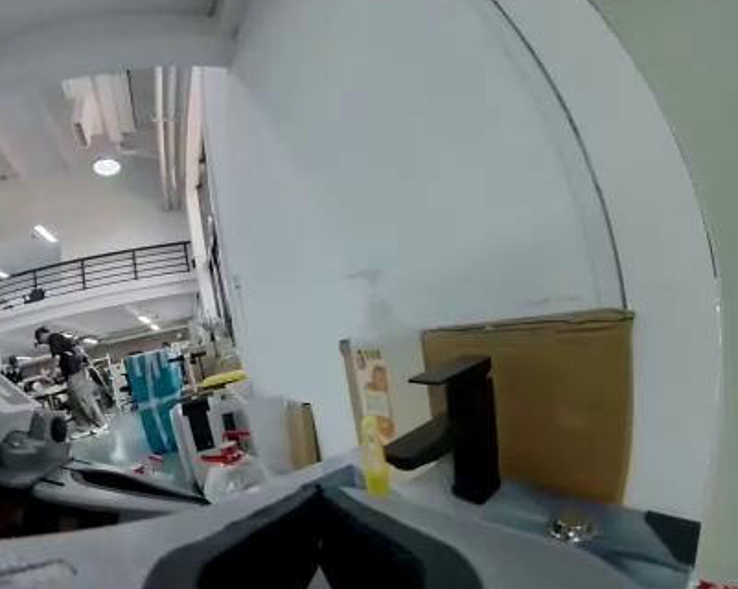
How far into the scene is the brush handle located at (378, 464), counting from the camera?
about 18.3 centimetres
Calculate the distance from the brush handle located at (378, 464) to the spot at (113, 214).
about 646.3 centimetres
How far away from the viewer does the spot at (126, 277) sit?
about 421.0 centimetres
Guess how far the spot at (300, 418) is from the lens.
about 99.4 centimetres
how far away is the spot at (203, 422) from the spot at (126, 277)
about 513.9 centimetres
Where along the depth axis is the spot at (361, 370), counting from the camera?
about 40.1 centimetres
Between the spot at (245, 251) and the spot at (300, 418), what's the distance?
about 105.3 centimetres
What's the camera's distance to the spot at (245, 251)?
about 155.7 centimetres
